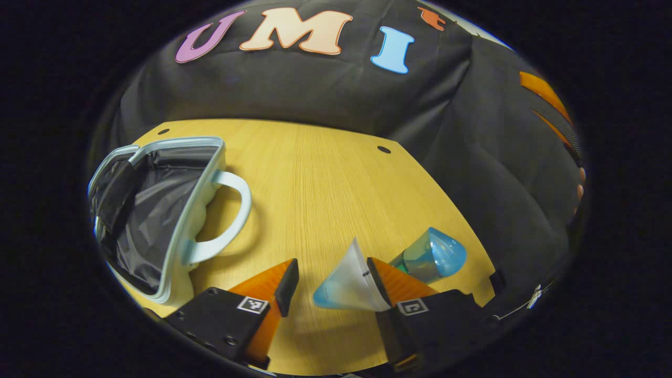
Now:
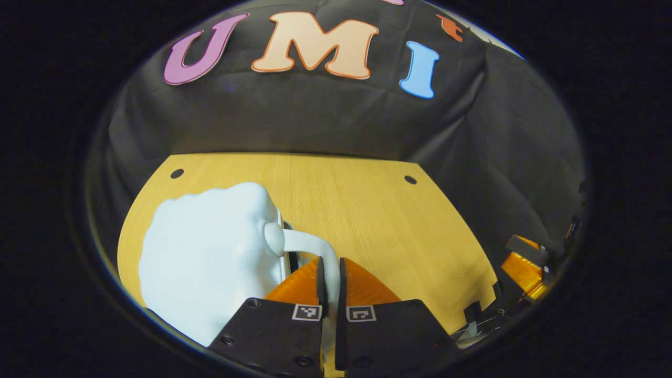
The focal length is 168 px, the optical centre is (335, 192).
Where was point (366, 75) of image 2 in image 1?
[337, 52]
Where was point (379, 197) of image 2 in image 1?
[338, 155]
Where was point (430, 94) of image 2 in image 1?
[404, 70]
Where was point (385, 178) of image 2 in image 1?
[355, 145]
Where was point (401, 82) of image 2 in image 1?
[372, 58]
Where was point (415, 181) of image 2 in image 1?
[388, 151]
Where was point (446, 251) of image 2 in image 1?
[416, 216]
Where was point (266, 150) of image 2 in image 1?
[243, 116]
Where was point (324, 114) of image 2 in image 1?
[296, 83]
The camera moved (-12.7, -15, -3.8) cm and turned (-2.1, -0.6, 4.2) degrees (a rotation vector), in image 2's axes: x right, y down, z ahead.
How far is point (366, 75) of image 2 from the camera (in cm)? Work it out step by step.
Match in image 1: (337, 52)
Lens distortion: too large to triangulate
Estimated depth ≈ 38.7 cm
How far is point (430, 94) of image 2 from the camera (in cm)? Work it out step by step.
Match in image 1: (404, 70)
Lens distortion: too large to triangulate
Estimated depth ≈ 45.8 cm
